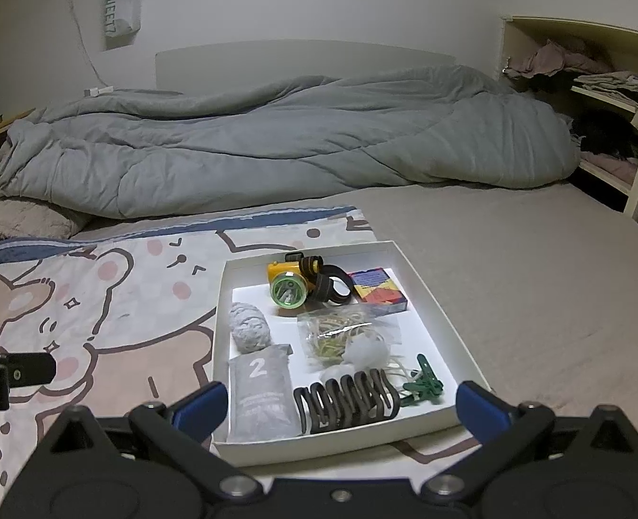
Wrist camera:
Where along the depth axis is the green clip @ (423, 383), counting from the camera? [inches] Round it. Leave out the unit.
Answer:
14
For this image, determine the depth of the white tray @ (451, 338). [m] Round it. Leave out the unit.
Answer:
0.38
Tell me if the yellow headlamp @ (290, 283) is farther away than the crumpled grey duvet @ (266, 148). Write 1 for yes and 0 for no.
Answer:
0
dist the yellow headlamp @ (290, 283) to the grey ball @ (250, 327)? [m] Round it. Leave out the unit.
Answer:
0.09
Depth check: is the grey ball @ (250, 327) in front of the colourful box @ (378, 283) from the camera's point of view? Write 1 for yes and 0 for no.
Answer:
1
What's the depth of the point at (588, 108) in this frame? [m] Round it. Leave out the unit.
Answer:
1.04
